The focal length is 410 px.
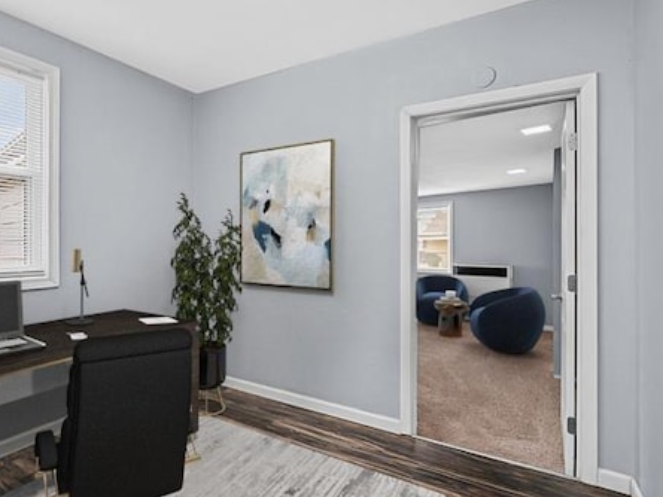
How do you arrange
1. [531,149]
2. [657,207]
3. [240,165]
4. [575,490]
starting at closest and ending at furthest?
[657,207] < [575,490] < [240,165] < [531,149]

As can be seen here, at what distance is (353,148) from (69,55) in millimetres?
2054

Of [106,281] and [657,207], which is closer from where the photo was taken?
[657,207]

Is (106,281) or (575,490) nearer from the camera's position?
(575,490)

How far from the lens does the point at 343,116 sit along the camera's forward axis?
9.59 feet

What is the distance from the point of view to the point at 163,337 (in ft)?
4.49

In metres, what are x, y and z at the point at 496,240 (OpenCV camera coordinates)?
(3.12, -0.17, 8.14)

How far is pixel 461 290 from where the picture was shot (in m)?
7.77

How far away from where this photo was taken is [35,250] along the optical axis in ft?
8.05

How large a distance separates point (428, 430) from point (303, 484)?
3.65 feet

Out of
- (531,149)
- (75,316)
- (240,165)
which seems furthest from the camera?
(531,149)

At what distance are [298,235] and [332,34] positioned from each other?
1.40 metres

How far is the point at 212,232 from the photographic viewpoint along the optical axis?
3.55 meters

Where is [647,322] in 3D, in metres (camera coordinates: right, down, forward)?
(1.43, 0.33, 2.02)

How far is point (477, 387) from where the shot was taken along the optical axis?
3930 millimetres

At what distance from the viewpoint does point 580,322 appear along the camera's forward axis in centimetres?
229

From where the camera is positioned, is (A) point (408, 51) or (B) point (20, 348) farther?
(A) point (408, 51)

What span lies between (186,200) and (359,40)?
6.16 feet

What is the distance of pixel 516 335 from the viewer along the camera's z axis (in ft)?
16.8

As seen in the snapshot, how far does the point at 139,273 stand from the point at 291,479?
194 cm

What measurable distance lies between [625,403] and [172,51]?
3.48 meters

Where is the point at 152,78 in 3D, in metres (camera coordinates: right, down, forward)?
(-1.48, -1.41, 3.18)

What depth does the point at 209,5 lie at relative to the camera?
2.28 meters
